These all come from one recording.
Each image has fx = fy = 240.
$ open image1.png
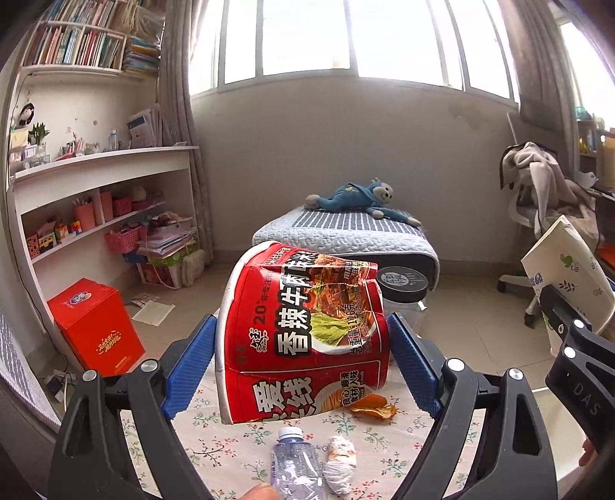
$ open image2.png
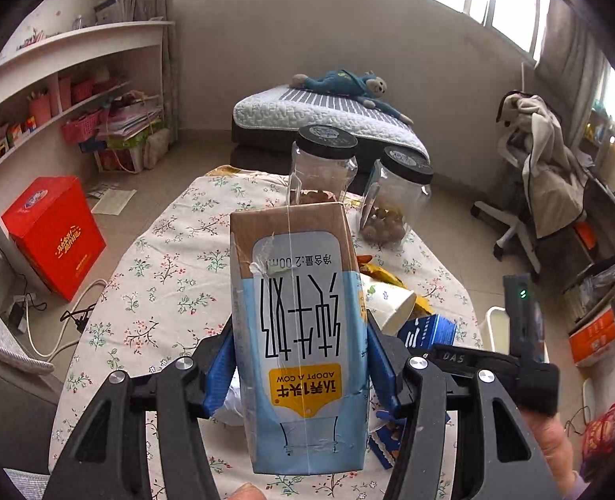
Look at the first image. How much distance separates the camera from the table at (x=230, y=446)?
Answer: The camera is 10 inches from the table at (x=230, y=446).
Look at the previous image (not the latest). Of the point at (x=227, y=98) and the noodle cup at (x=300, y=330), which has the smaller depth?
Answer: The noodle cup at (x=300, y=330), I think.
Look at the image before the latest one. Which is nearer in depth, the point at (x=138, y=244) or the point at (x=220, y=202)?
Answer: That's the point at (x=138, y=244).
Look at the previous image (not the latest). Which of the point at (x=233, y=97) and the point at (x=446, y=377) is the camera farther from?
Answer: The point at (x=233, y=97) is further.
